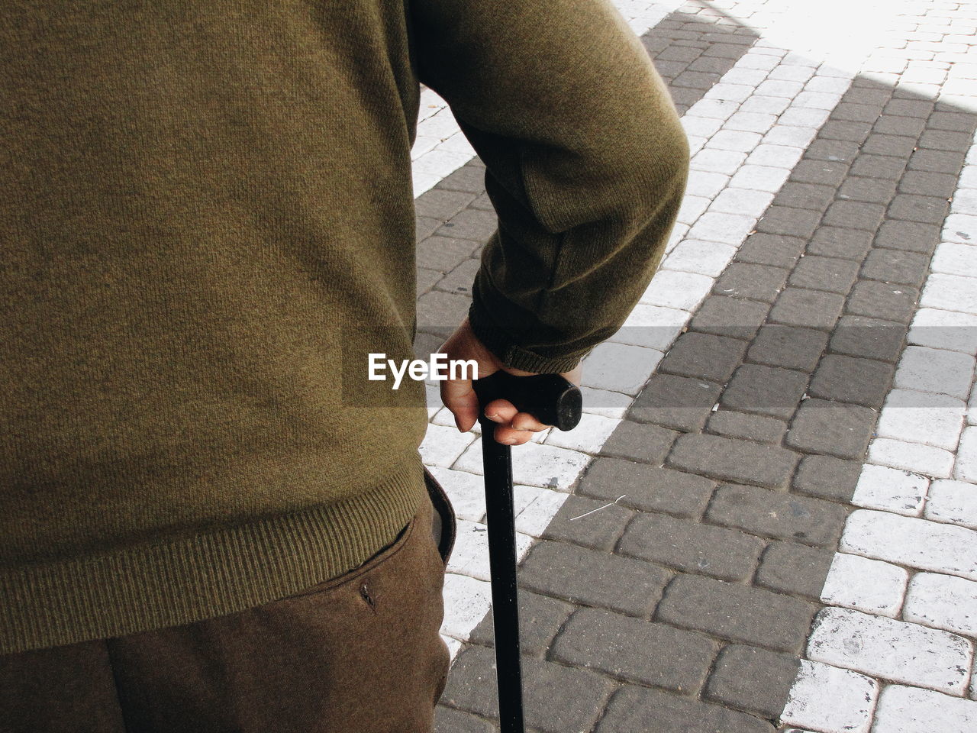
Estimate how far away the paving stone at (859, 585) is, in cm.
315.0
